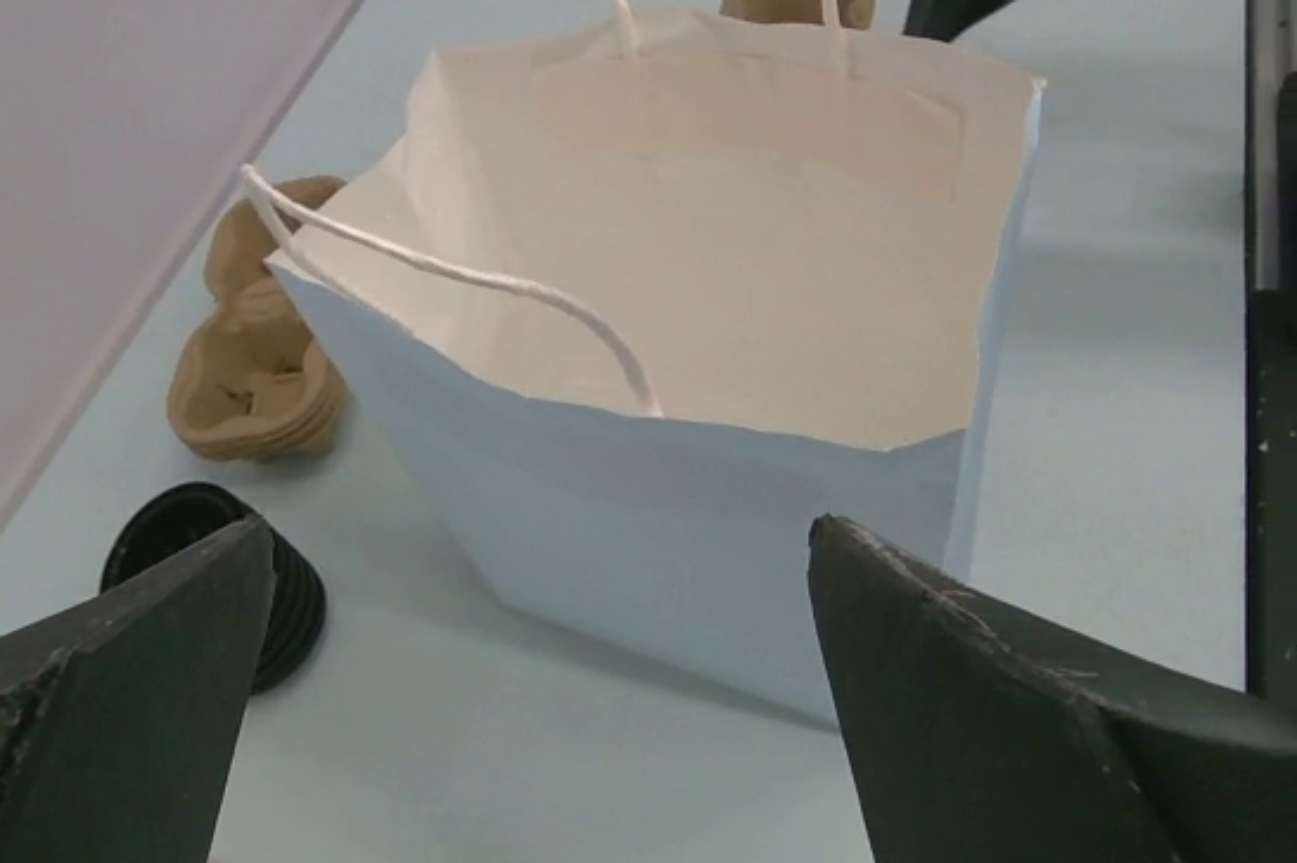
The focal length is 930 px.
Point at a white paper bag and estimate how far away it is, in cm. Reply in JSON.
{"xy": [662, 290], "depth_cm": 37.0}
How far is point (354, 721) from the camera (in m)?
0.48
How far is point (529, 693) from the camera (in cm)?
46.9
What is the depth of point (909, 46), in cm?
27.0
